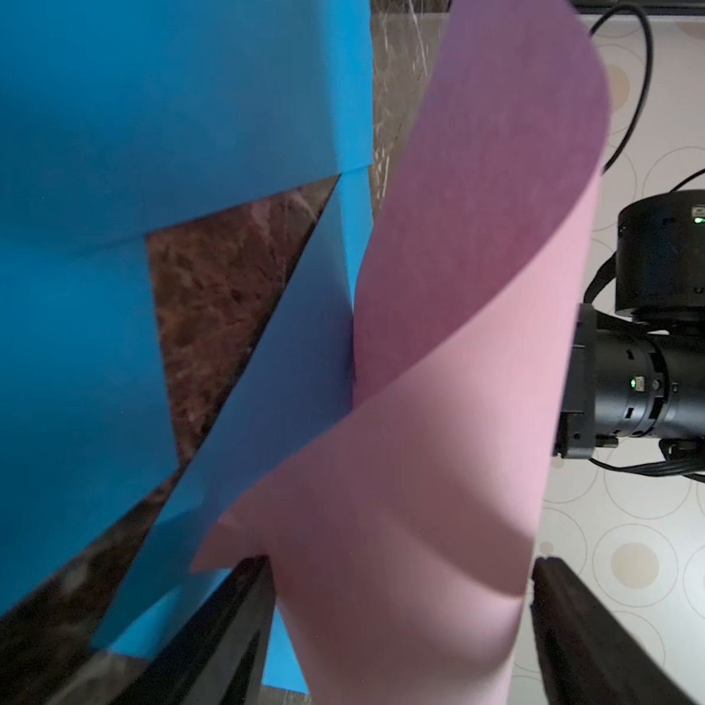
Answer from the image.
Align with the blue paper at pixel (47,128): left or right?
left
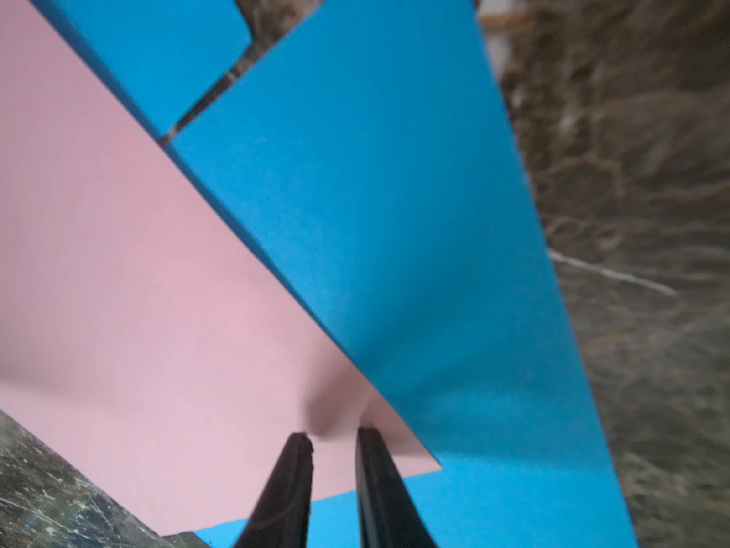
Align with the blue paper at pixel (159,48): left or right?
left
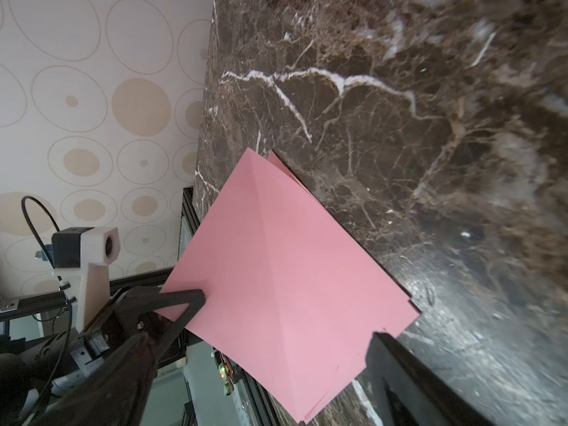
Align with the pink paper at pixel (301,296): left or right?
right
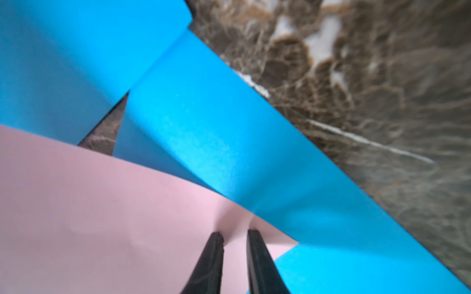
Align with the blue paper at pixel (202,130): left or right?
left
